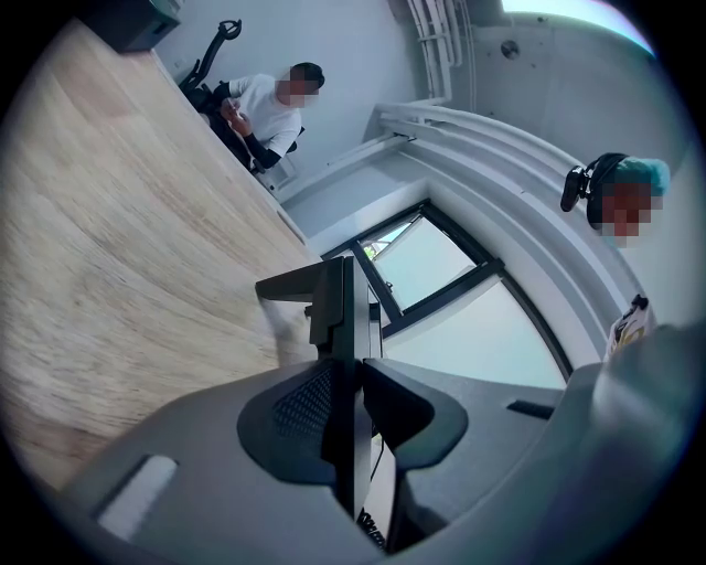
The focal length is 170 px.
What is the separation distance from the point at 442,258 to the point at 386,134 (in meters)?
1.577

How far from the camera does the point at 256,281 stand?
0.149 metres

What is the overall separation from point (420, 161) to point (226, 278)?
1.988 m

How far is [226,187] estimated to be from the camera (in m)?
0.172

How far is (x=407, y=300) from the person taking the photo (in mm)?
1317

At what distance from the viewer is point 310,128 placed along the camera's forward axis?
4.778 feet

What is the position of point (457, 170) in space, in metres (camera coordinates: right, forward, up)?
(0.911, 1.157, 0.959)

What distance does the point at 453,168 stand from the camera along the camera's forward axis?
117.4 centimetres

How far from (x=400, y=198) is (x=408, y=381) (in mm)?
1575

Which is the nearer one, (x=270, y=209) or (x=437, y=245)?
(x=270, y=209)

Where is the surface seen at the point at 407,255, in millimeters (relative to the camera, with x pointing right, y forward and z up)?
(516, 1507, 236)

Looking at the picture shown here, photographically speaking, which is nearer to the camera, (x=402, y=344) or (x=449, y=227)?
(x=402, y=344)

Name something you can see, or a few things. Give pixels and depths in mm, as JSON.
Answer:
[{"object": "handset", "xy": [335, 304], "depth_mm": 110}]

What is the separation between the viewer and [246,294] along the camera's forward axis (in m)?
0.133

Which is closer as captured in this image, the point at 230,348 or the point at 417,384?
the point at 417,384

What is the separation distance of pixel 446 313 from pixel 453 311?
0.190 feet

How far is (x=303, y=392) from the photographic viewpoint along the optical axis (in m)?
0.070

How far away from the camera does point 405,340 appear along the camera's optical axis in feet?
3.582
